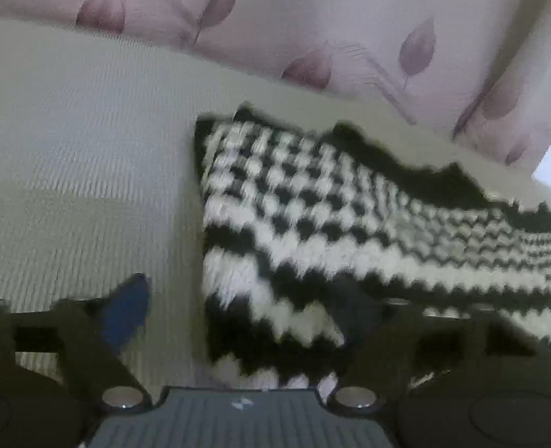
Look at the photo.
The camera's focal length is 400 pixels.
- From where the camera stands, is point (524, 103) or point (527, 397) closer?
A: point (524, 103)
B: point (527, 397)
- B
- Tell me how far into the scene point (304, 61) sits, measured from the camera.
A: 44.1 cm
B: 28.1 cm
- A
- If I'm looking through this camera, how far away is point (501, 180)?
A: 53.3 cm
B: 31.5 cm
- A
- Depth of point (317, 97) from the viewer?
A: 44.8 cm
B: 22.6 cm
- A
